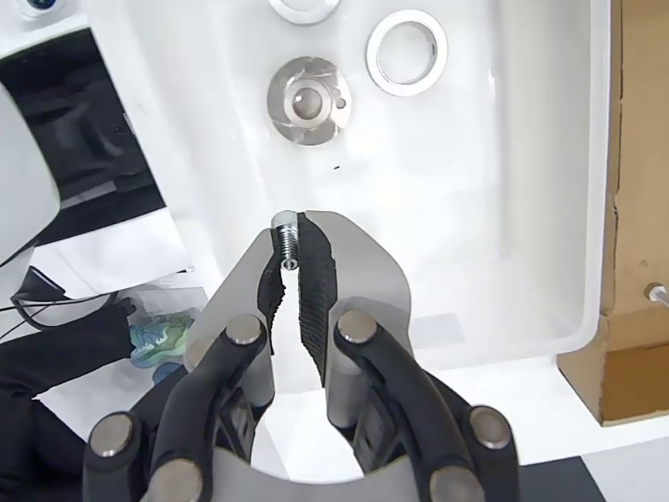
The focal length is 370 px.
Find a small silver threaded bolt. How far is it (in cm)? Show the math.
Position in the image: (286, 222)
Edge pixels: (284, 211), (287, 270)
Apparent size = sqrt((287 - 284)^2 + (270 - 211)^2) = 59 px
Real size ≈ 2.0 cm
Distance = focal length * real size / apparent size = 370 * 2.0 / 59 = 12.5 cm
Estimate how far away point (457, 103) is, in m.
0.244
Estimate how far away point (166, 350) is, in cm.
111.7
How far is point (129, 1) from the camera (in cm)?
15.8
